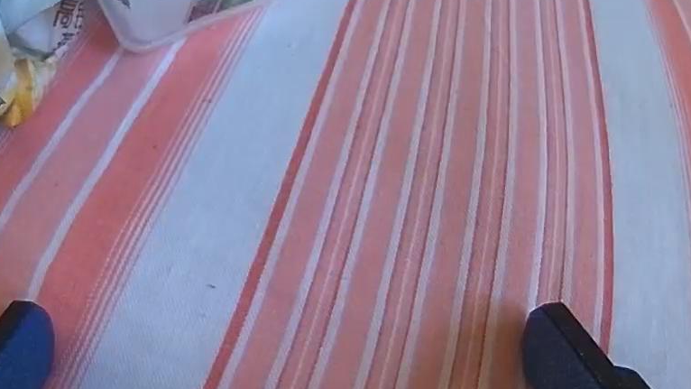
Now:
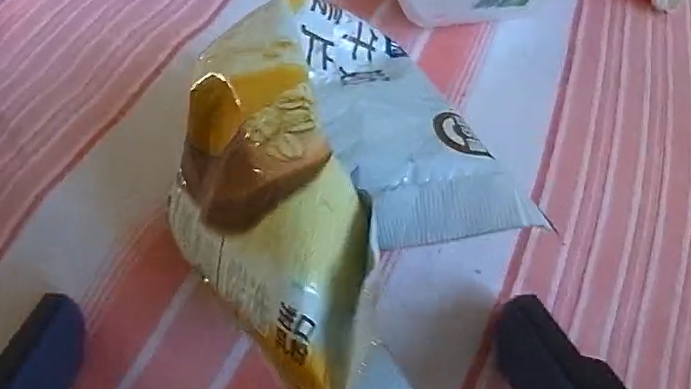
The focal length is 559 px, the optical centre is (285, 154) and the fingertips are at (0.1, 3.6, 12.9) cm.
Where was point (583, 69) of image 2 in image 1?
[353, 49]
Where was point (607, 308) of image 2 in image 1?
[371, 311]
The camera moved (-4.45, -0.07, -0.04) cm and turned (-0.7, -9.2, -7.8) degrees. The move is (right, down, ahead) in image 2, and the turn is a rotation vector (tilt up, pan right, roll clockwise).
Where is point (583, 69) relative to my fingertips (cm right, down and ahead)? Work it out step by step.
In image 1: (353, 49)
Lens distortion: too large to triangulate
Depth by eye ≈ 15.7 cm
Right of the camera ≈ 9.4 cm
Down from the camera ≈ -2.7 cm
From the fingertips = (right, down, depth) - fingertips = (9.4, -2.7, 15.7) - (0.1, 3.6, 12.9) = (9.3, -6.3, 2.8) cm
Would the fingertips close on that exact spot? no
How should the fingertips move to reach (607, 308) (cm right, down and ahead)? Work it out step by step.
In image 1: (371, 311)
Lens distortion: too large to triangulate
Depth by eye ≈ 11.1 cm
Right of the camera ≈ 7.5 cm
Down from the camera ≈ 3.6 cm
From the fingertips = (right, down, depth) - fingertips = (7.5, 3.6, 11.1) - (0.1, 3.6, 12.9) = (7.4, 0.0, -1.8) cm
Would the fingertips close on that exact spot? no
